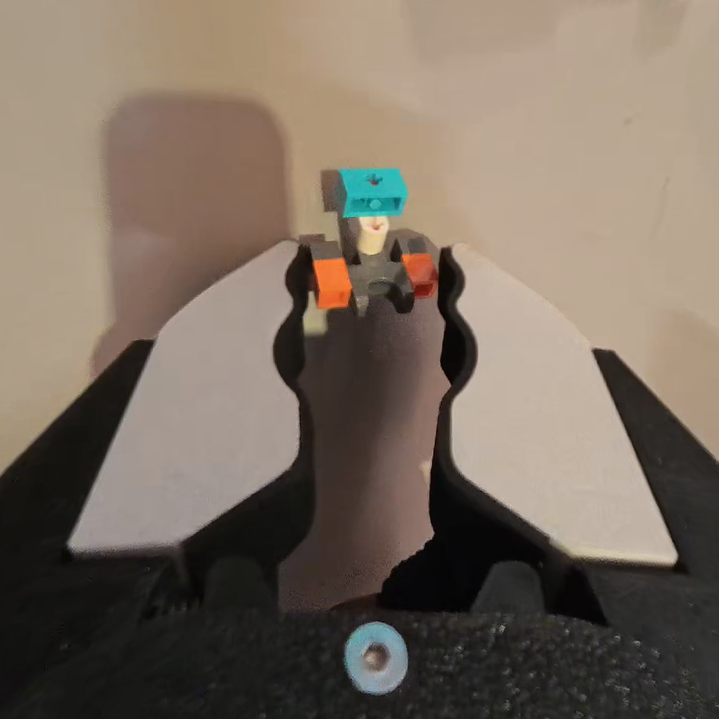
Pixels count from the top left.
- Camera-to-spot at pixel (62, 566) range? Give it in millimetres.
- Estimated at 66 mm.
- Compare the depth of the spot at pixel (704, 96) and the spot at pixel (245, 361); which is closer to the camera?
- The nearer one is the spot at pixel (245, 361).
- Depth to the spot at pixel (14, 351), please. Give it in millimetres.
- 144 mm from the camera.
